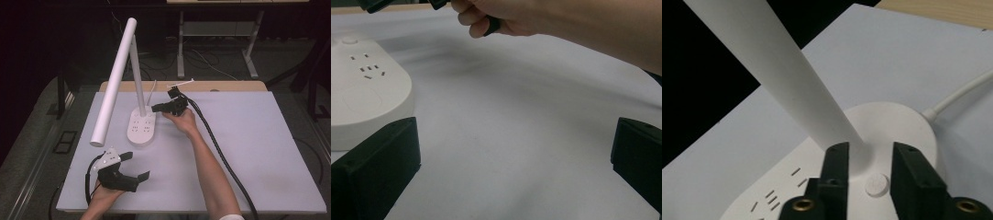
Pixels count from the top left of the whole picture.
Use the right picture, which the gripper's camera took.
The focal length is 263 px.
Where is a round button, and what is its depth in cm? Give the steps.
Position in the image: (876, 184)
Opposite edges: (876, 173), (876, 196)
Span in pixels = 196 - 173 = 23 px
Actual span ≈ 1.4 cm
Depth = focal length · actual span / span in pixels = 263 · 1.4 / 23 = 16.0 cm
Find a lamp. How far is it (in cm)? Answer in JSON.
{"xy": [872, 121], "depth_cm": 18.3}
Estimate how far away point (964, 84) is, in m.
0.19
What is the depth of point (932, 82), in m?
0.22
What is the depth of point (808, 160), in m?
0.19
